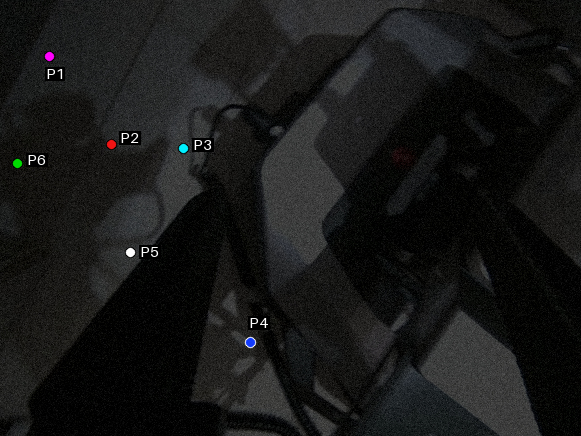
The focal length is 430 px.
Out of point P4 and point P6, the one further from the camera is point P4.
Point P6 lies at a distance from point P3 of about 21.8 cm.
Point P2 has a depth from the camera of 64.0 cm.
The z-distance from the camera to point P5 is 65.9 cm.
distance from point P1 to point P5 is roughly 28.9 cm
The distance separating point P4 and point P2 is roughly 38.9 cm.
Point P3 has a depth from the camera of 67.0 cm.
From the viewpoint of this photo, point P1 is 57.9 cm away.
